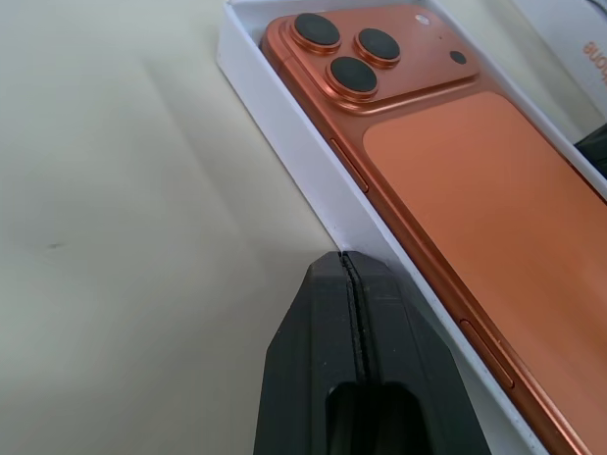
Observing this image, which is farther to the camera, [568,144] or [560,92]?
[560,92]

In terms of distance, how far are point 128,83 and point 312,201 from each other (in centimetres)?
6.8

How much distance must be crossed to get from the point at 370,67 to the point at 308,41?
2.0 cm

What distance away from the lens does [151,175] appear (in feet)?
0.347

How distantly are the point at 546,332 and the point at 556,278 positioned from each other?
18mm

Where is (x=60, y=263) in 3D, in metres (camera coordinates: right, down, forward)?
(-0.056, 0.008, 0.089)

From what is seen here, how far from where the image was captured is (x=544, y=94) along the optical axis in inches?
8.45

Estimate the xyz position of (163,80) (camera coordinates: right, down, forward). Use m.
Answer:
(-0.045, -0.047, 0.124)

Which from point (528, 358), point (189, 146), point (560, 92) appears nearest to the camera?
point (528, 358)

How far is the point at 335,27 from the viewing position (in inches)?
4.67

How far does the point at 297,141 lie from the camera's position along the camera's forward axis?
0.348 ft

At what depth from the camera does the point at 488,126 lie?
0.411ft

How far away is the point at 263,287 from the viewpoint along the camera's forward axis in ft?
0.329

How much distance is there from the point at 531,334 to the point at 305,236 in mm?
61

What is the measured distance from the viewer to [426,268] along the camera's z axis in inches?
3.56

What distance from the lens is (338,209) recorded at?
4.01 inches

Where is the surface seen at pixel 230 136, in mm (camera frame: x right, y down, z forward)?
(-23, -28, 121)

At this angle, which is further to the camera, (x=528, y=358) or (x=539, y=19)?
(x=539, y=19)

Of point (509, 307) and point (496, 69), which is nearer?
point (509, 307)

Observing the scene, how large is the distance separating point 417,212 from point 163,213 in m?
0.065

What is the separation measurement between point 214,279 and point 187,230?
0.050ft

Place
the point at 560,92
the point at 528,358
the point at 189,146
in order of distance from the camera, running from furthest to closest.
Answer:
the point at 560,92
the point at 189,146
the point at 528,358

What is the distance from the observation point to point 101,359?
8.3 cm
